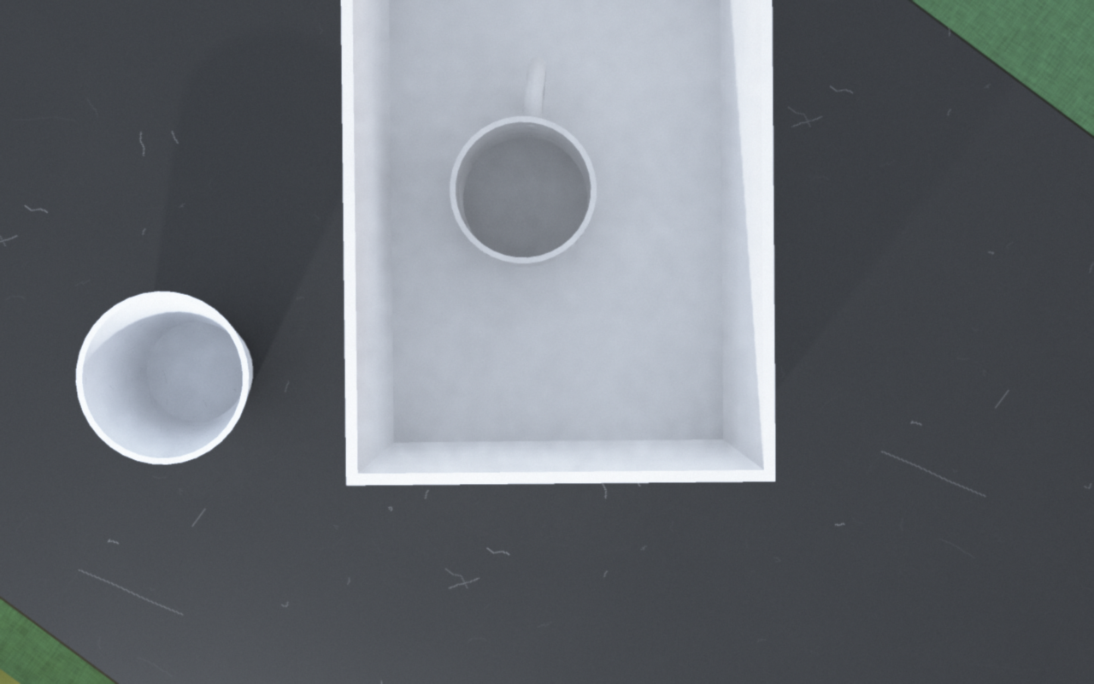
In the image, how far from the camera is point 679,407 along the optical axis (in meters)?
1.143

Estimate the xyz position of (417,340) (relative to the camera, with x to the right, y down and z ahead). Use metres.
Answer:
(-0.074, -0.001, 1.143)

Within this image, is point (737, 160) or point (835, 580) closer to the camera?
point (737, 160)

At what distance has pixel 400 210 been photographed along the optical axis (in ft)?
3.745

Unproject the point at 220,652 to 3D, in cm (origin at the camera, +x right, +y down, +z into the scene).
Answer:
(-18.9, 18.0, 114.9)

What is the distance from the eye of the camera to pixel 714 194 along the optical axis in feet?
3.744

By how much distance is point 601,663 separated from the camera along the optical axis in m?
1.149

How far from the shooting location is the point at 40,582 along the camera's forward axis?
1148mm

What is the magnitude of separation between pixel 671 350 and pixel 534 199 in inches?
4.59

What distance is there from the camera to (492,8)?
1140mm

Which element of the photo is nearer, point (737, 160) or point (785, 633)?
point (737, 160)

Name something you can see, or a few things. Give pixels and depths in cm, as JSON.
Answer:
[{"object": "mug", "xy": [524, 185], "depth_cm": 113.7}]

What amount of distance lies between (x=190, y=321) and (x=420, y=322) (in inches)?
5.20

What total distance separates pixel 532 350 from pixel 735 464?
0.704 feet

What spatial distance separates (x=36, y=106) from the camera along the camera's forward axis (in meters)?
1.144

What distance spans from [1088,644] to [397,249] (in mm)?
459

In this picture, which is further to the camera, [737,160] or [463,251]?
[463,251]

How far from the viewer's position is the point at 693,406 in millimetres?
1143
